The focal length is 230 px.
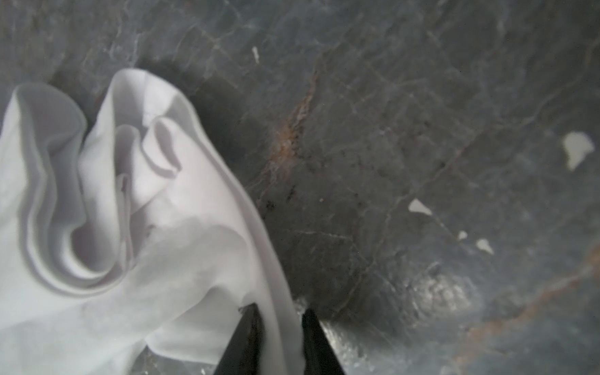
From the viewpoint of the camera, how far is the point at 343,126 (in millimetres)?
91

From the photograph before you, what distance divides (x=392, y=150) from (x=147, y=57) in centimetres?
11.5

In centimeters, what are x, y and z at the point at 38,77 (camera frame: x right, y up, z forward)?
(-14.5, 5.7, 11.4)

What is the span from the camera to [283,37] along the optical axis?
0.091 m

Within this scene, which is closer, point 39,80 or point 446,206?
point 446,206

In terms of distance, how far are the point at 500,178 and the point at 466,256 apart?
1.09 inches

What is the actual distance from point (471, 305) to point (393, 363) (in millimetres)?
37

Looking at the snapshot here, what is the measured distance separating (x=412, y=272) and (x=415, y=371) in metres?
0.039

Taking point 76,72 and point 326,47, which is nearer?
point 326,47

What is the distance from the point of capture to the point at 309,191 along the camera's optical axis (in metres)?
0.096

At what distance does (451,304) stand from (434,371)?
27 millimetres

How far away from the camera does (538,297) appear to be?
0.086 m

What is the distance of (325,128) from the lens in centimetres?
9.2

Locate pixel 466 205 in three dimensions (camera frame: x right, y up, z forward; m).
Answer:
(0.059, -0.006, 0.087)

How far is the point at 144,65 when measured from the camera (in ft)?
0.336

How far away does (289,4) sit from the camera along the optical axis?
9.0 centimetres

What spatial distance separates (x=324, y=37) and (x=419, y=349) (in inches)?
4.72

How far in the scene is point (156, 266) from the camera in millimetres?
94

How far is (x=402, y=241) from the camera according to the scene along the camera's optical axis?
0.301 ft

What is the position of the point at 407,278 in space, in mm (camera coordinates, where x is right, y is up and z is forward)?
(41, -33, 93)
